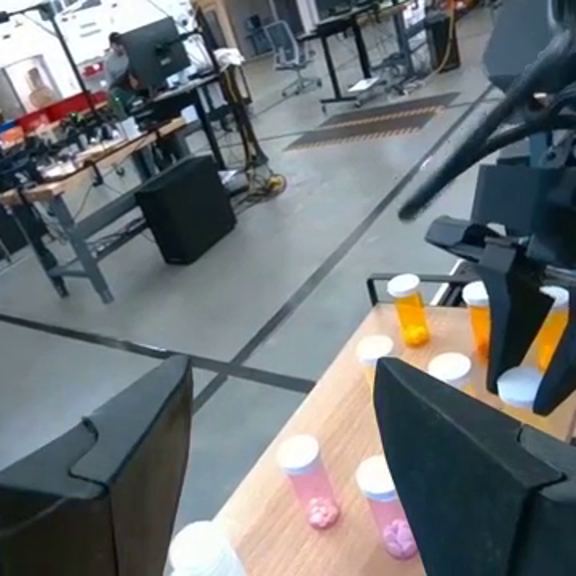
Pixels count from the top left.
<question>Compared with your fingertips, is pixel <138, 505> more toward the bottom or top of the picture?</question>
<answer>Bottom.</answer>
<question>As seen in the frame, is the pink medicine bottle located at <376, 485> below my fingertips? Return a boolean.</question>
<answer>True.</answer>
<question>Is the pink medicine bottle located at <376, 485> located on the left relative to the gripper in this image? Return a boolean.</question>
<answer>False</answer>
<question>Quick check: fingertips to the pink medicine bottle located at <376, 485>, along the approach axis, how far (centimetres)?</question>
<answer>12.9 cm.</answer>
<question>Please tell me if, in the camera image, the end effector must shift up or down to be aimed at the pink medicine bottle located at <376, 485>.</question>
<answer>Down.</answer>
